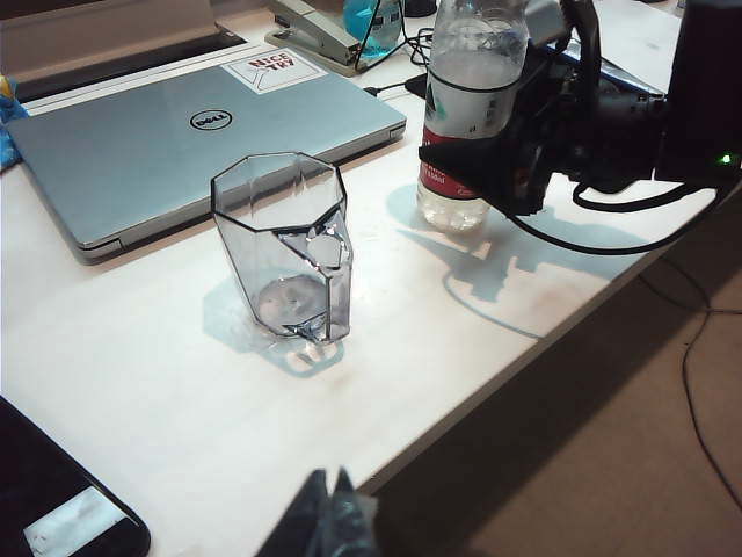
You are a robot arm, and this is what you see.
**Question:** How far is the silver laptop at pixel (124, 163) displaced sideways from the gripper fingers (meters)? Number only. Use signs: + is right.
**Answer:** -0.22

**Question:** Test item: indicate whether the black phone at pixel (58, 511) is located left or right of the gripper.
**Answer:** left

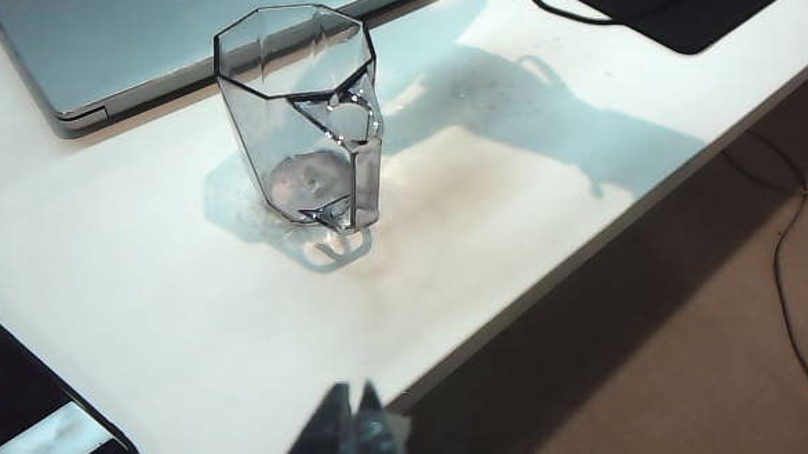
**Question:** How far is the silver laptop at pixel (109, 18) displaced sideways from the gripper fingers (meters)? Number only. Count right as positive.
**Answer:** -0.22

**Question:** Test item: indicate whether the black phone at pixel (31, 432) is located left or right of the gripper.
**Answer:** left

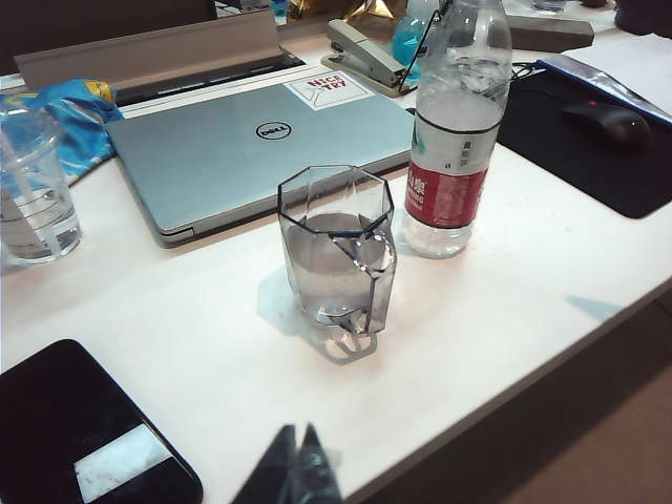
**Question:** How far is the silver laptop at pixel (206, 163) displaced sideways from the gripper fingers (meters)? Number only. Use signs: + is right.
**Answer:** -0.14

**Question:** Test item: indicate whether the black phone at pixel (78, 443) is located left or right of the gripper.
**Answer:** left

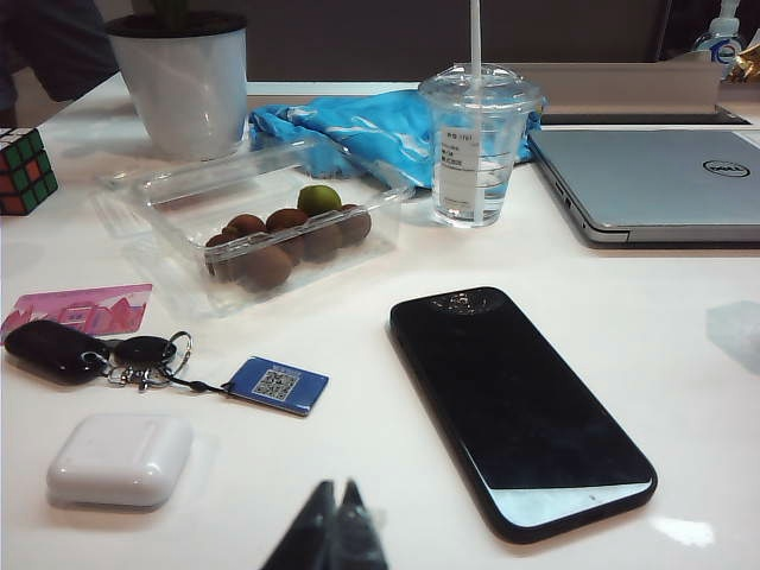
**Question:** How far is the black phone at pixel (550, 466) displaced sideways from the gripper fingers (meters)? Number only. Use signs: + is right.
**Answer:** 0.08

